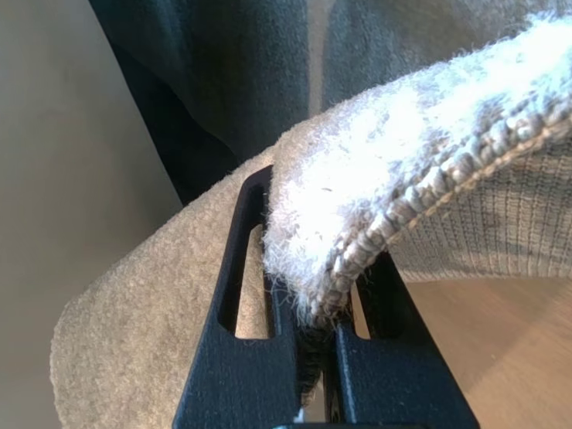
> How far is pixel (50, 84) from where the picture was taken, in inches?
About 8.2 in.
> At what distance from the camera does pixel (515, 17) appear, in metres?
0.194 m.
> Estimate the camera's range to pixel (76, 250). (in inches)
Estimated at 10.8 in.
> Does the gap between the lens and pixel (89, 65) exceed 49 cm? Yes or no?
No
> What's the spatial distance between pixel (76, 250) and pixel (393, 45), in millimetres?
Approximately 201 mm.
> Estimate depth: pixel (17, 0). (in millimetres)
Depth: 183 mm.
